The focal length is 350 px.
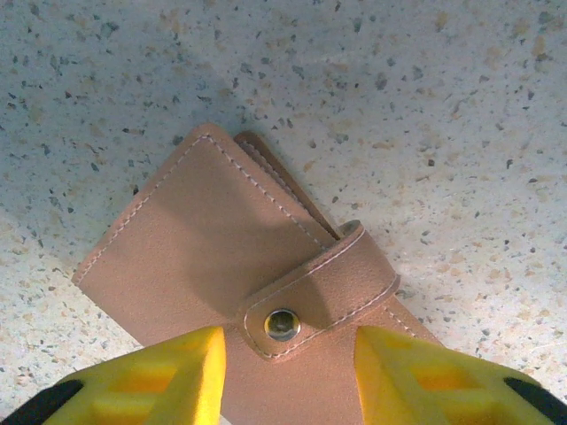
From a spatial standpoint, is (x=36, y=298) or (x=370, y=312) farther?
(x=36, y=298)

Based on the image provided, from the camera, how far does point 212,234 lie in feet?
0.31

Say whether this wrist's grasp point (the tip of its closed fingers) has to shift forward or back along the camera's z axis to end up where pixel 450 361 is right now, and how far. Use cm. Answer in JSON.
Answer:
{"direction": "back", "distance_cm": 2.3}

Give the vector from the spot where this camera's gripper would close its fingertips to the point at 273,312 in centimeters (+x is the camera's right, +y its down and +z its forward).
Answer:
(-0.4, -0.9, 0.1)

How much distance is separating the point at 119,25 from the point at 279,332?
0.10m

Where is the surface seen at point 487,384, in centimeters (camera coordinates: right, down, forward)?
(3.6, 3.0, 6.1)

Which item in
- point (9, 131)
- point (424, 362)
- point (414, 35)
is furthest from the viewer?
point (9, 131)

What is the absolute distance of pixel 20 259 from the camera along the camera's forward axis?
0.13m

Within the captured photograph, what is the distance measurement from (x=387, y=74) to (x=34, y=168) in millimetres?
117

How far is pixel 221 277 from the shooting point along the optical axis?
9.7 cm

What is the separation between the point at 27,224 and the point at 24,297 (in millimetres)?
32

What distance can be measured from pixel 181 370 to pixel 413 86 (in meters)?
0.09

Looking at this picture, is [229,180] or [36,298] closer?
[229,180]

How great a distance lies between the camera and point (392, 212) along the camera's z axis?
0.11m

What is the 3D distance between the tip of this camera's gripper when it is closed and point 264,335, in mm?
8

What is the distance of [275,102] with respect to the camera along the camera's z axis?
0.10 m

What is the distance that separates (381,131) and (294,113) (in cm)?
2.6

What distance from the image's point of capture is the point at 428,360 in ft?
0.23

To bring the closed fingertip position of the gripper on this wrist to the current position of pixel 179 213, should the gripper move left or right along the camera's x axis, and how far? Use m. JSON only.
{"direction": "left", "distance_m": 0.030}

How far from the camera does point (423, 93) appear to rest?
9.7 cm

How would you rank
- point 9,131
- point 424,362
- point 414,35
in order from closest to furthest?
point 424,362
point 414,35
point 9,131

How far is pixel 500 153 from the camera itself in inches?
3.91

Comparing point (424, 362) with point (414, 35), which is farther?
point (414, 35)

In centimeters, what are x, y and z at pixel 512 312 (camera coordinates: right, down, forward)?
(7.6, 3.2, 11.4)

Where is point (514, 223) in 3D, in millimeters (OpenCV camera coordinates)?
(70, 2, 105)

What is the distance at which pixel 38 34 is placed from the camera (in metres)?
0.10

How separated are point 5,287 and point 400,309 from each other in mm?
145
